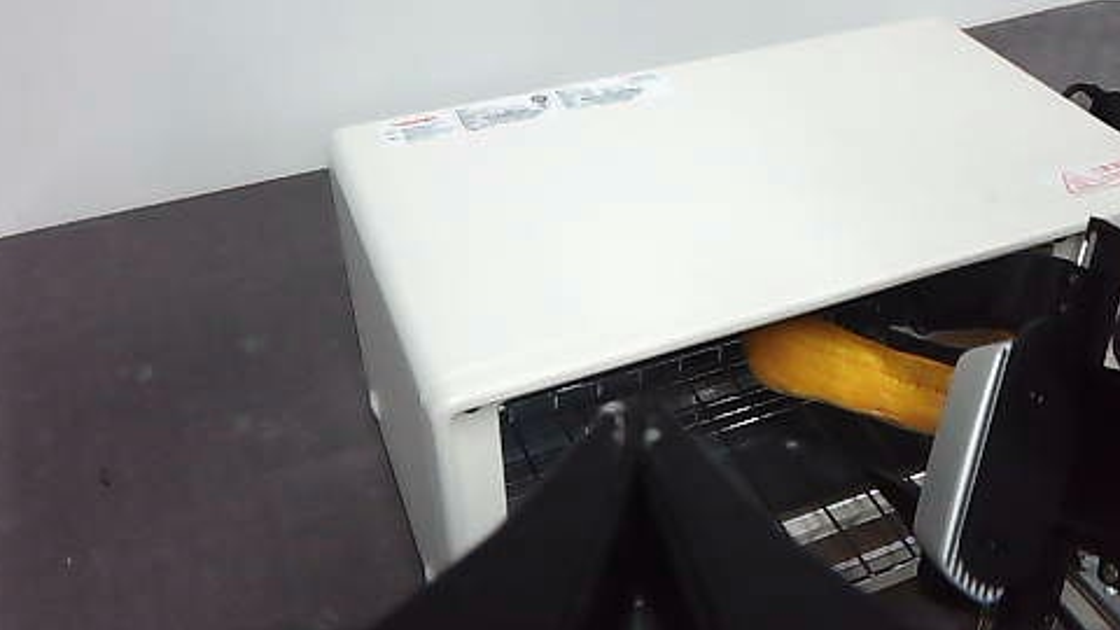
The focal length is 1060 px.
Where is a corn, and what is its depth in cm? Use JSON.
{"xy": [864, 369], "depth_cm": 42.9}
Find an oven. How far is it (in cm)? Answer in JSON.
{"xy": [759, 178], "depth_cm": 47.9}
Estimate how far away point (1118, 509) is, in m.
0.280
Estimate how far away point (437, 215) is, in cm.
45.3
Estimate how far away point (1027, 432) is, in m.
0.284
